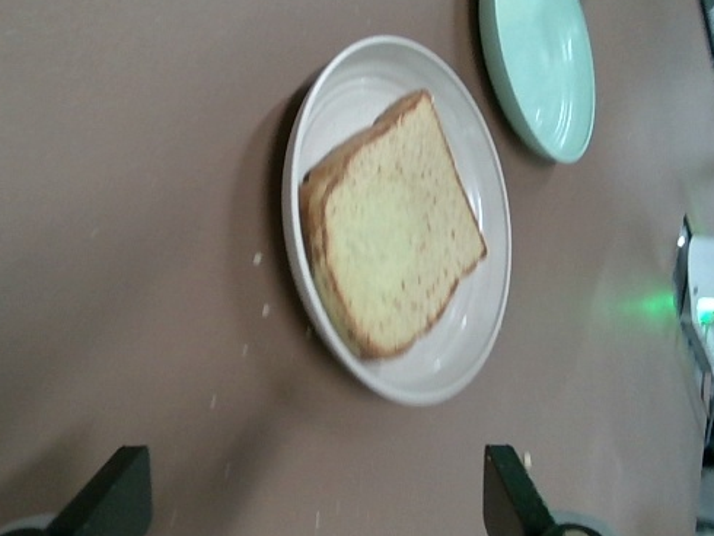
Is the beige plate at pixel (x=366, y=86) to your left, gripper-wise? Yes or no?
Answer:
No.
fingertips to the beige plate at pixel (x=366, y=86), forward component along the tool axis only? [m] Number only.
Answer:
0.162
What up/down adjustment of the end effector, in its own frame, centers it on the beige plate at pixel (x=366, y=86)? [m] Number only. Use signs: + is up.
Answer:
0.136
